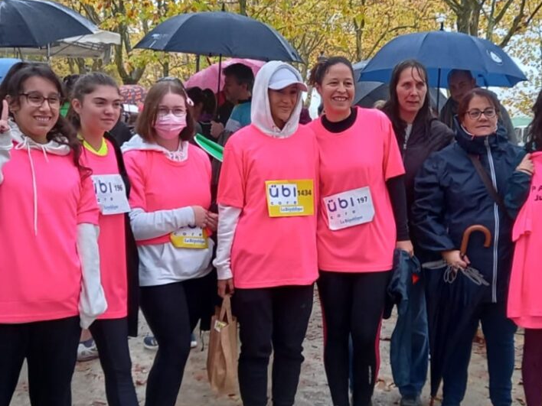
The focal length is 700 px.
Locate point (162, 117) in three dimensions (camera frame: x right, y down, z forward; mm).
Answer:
(-585, -463, 3798)

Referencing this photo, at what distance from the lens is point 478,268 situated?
3938 mm

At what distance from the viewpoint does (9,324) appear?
9.54 feet

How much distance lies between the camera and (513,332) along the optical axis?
406 centimetres

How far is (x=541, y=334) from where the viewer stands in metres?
3.86

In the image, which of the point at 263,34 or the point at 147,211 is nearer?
the point at 147,211

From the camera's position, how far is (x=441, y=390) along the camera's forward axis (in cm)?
488

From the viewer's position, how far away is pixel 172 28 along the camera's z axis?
6.22m

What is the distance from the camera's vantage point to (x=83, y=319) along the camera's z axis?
309cm

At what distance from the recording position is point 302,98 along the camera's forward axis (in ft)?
13.1

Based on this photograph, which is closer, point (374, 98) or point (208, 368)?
point (208, 368)

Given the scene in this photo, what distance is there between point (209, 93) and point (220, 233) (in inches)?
126

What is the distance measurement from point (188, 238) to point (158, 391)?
833 mm

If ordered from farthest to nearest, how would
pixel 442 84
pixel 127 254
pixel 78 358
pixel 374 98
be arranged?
1. pixel 374 98
2. pixel 442 84
3. pixel 78 358
4. pixel 127 254

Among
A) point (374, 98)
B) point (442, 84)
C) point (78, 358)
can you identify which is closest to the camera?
point (78, 358)

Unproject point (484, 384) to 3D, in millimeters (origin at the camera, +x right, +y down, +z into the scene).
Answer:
(1547, 1312, 5037)

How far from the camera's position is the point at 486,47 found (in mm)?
5765

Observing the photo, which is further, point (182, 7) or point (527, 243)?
point (182, 7)

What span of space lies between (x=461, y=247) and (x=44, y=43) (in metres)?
4.33

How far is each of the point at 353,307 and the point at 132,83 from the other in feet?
67.7

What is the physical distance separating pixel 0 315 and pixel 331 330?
1.92 m

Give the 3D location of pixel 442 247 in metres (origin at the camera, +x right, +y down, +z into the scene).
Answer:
(0.98, 0.25, 3.96)

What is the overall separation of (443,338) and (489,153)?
1.14m
